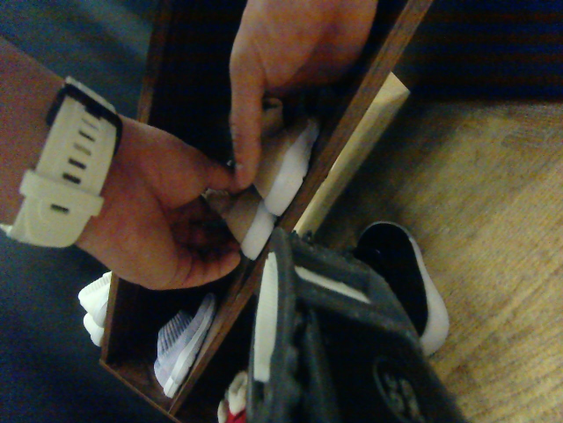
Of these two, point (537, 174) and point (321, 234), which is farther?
point (321, 234)

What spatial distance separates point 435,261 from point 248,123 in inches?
6.81

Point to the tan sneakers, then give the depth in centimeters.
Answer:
[283,169], 16.9 centimeters

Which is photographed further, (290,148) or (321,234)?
(321,234)

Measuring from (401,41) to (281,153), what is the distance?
0.281 ft

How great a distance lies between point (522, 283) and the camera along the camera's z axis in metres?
0.14

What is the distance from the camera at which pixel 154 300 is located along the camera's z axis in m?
0.37

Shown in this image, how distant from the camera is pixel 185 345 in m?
0.33

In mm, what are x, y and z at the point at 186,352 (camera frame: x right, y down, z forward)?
(-94, 195, 319)

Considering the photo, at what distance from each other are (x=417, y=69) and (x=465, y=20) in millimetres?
108

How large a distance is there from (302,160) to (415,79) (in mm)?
237

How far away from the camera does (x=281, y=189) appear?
172 millimetres

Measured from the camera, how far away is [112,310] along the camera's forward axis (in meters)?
0.30

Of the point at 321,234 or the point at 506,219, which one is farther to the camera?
the point at 321,234

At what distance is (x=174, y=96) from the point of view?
0.22 meters

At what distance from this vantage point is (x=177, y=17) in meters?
0.19

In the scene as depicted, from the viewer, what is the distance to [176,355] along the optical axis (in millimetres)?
325

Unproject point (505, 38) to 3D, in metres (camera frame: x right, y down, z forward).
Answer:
(0.158, -0.100, 0.174)
